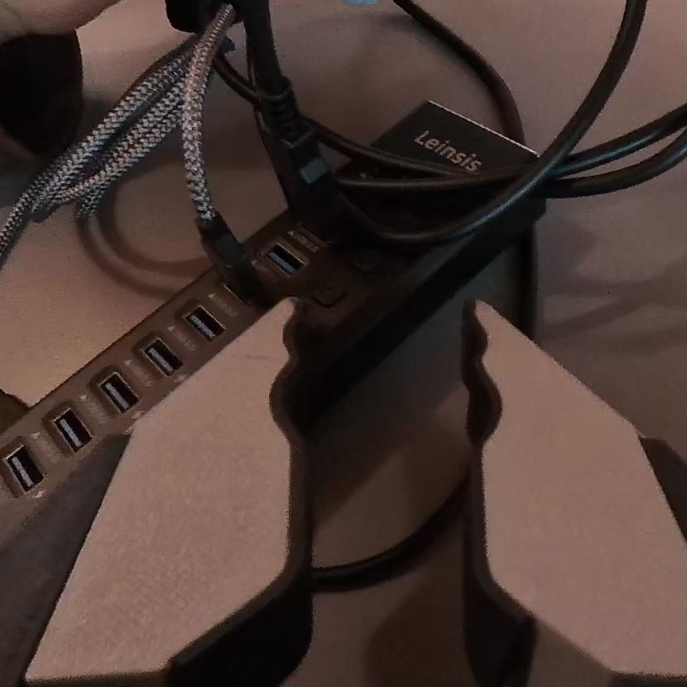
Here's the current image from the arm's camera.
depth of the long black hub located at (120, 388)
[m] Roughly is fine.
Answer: I'd estimate 0.16 metres.
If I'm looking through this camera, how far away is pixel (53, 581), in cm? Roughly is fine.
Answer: I'd estimate 7 centimetres.
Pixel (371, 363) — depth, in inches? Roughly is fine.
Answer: That's 7 inches.
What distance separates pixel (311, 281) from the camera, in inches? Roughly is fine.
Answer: 7 inches or so.
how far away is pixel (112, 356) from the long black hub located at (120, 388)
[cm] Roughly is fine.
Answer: Approximately 1 centimetre.
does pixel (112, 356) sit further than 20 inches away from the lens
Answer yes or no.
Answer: no
